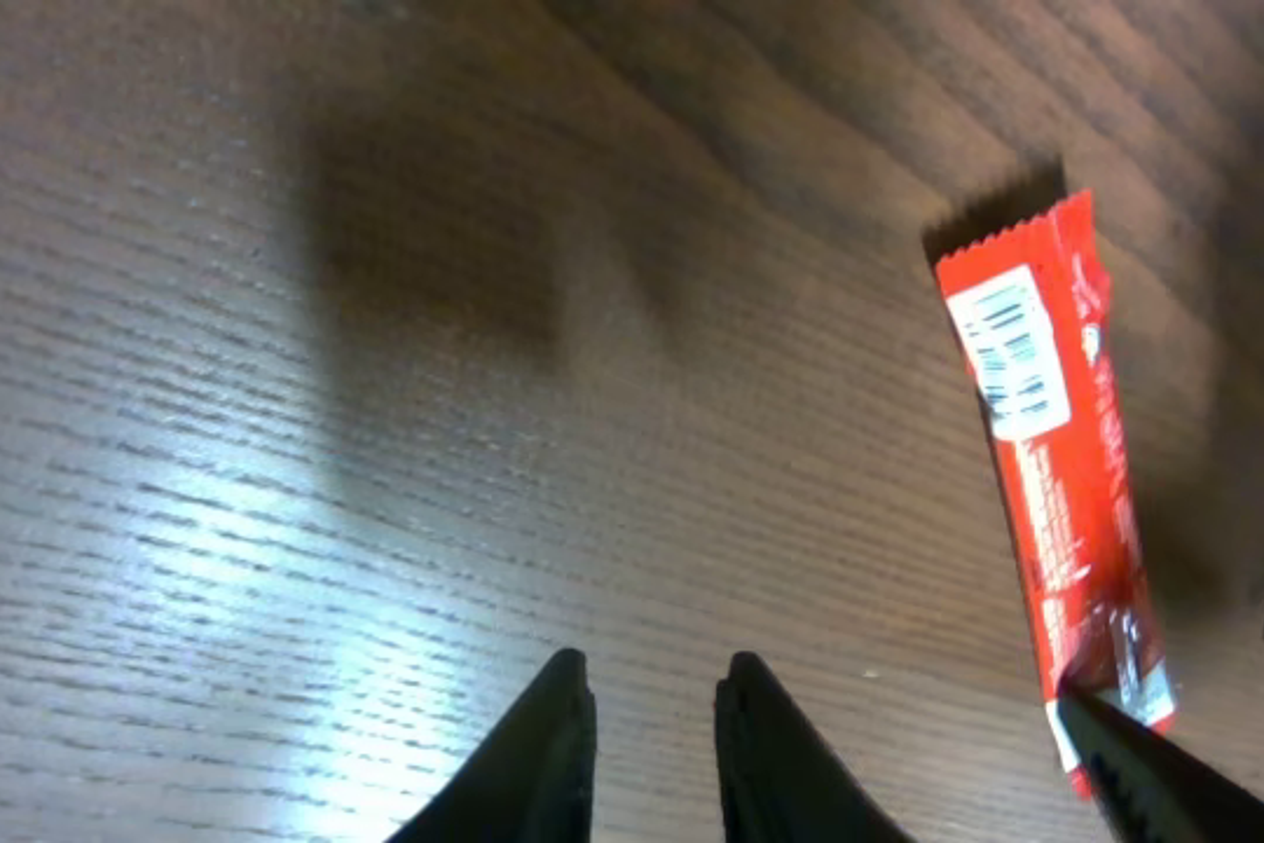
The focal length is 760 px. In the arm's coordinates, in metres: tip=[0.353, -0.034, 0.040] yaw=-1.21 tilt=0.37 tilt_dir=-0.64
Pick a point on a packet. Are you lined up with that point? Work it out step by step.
Packet: at (1024, 279)
Going straight down, the gripper lands at: (558, 535)
Offset right in the picture ≈ 0.090 m
Offset up in the picture ≈ 0.046 m
Picture right, in the arm's axes = (cos(yaw), sin(yaw)) = (cos(-1.21), sin(-1.21)) = (0.353, -0.936)
Picture up, in the arm's axes = (-sin(yaw), cos(yaw)) = (0.936, 0.353)
Move = offset right × picture right + offset up × picture up = 0.090 × (0.353, -0.936) + 0.046 × (0.936, 0.353) = (0.075, -0.068) m
Target = tip + move = (0.353, -0.034) + (0.075, -0.068) = (0.428, -0.102) m
Length of the move = √(0.075² + (-0.068)²) = 0.101 m
Lined up (within 0.02 m)? 0.101 ≥ 0.02, so no
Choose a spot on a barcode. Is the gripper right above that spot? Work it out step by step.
Barcode: at (1003, 319)
Going straight down, the gripper lands at: (558, 535)
Offset right in the picture ≈ 0.087 m
Offset up in the picture ≈ 0.039 m
Picture right, in the arm's axes = (cos(yaw), sin(yaw)) = (cos(-1.21), sin(-1.21)) = (0.353, -0.936)
Picture up, in the arm's axes = (-sin(yaw), cos(yaw)) = (0.936, 0.353)
Move = offset right × picture right + offset up × picture up = 0.087 × (0.353, -0.936) + 0.039 × (0.936, 0.353) = (0.067, -0.068) m
Target = tip + move = (0.353, -0.034) + (0.067, -0.068) = (0.420, -0.102) m
Length of the move = √(0.067² + (-0.068)²) = 0.095 m
Lined up (within 0.02 m)? 0.095 ≥ 0.02, so no
